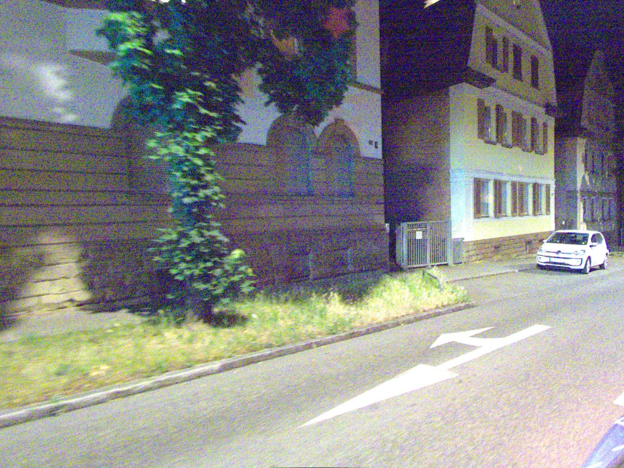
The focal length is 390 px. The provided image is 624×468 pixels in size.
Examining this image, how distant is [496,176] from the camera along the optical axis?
1610cm

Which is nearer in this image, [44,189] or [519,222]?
[44,189]

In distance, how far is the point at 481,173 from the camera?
50.2 ft

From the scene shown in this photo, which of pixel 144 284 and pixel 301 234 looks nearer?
pixel 144 284

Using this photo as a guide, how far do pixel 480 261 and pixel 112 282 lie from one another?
13.1 meters

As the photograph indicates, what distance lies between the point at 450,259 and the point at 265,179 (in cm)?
831

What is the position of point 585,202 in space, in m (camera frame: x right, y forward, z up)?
(16.91, 23.65, 1.89)

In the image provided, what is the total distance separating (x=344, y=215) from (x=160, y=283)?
508 centimetres

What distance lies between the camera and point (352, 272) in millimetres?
10820

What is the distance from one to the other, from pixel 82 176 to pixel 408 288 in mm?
6431

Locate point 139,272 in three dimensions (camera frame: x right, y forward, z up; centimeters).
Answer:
(-317, 716, -67)

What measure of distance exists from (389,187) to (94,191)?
13.1m

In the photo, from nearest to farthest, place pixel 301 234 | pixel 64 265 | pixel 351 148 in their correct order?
pixel 64 265
pixel 301 234
pixel 351 148

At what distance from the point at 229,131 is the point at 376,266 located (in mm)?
7239

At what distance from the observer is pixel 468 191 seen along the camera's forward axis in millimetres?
14750

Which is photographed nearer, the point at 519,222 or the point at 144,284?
the point at 144,284

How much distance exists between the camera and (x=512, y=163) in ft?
55.9

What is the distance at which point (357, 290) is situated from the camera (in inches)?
296

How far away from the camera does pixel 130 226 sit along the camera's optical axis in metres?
7.12

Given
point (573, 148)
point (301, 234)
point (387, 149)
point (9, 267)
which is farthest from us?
point (573, 148)

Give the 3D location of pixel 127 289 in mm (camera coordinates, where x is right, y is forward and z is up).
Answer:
(-3329, 7058, -956)

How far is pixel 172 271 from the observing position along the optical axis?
498 cm

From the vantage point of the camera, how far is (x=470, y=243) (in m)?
14.8
